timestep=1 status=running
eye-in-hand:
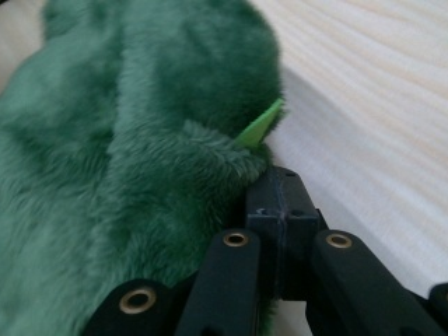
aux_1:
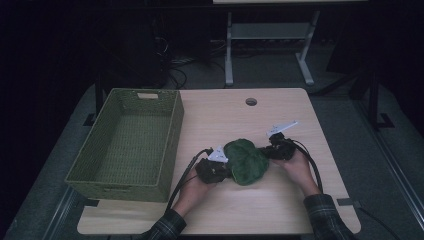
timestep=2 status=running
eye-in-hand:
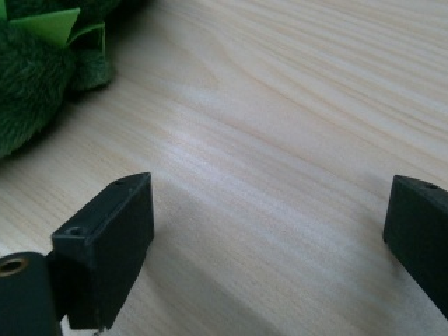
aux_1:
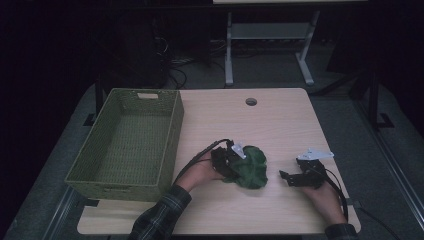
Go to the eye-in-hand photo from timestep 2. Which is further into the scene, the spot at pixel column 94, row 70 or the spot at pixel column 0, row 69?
The spot at pixel column 94, row 70.
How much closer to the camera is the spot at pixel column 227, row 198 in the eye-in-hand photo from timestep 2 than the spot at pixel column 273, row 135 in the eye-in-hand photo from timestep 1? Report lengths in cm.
3.7 centimetres.
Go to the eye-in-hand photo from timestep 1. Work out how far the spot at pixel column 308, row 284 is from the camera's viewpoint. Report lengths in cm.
7.4 centimetres.
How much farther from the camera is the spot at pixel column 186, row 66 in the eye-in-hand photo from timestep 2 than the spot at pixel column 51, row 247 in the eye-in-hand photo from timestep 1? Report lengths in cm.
5.6 centimetres.
